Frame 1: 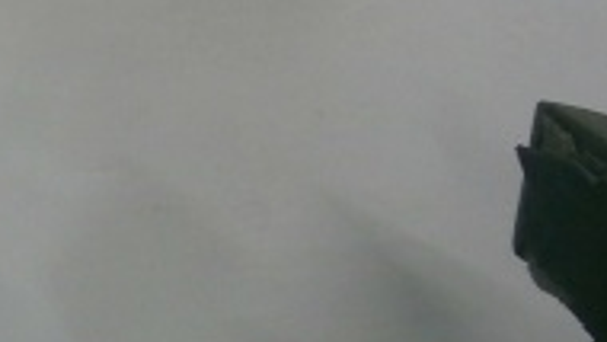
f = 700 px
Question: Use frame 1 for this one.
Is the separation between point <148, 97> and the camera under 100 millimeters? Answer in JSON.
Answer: {"value": false}

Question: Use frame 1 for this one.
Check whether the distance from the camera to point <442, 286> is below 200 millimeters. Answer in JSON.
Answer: {"value": true}

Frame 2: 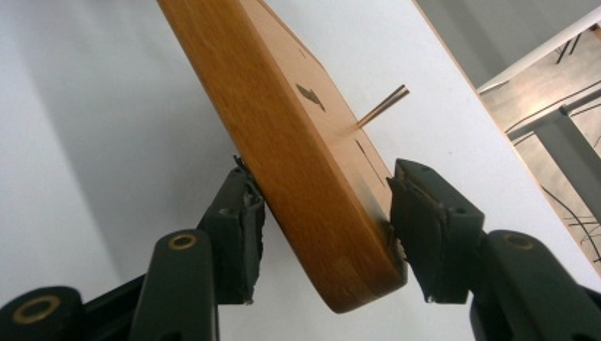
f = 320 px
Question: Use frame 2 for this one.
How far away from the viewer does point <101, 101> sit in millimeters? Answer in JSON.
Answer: {"value_mm": 171}

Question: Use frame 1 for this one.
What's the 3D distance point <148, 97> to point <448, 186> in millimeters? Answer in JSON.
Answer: {"value_mm": 59}

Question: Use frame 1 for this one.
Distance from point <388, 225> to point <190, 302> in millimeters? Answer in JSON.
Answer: {"value_mm": 38}

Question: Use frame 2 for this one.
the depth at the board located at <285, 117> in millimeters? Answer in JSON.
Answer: {"value_mm": 82}

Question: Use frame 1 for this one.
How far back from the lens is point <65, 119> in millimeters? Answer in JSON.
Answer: {"value_mm": 128}

